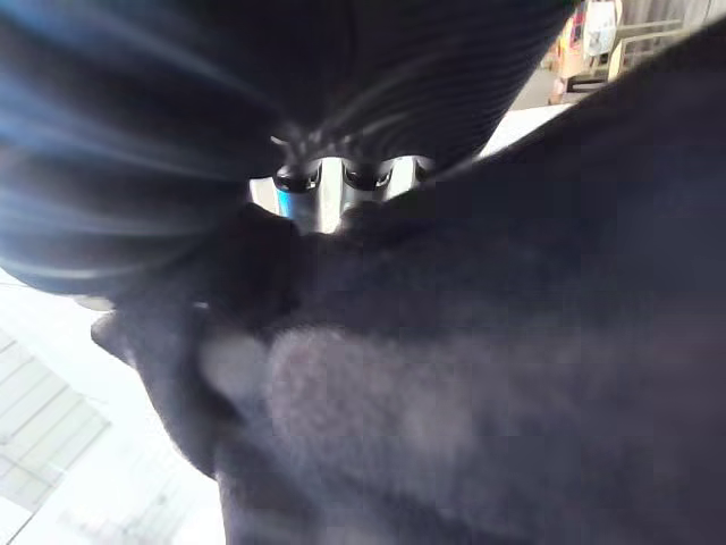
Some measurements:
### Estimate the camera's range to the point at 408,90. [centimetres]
The camera is 6 cm from the point at 408,90.

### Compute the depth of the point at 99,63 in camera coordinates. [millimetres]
35 mm from the camera.

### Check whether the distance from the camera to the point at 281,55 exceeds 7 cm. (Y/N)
N

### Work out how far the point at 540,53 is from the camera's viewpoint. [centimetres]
Approximately 7 cm.

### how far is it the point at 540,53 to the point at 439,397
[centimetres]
7 cm

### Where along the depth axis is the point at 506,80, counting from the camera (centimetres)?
I'd estimate 6 cm.

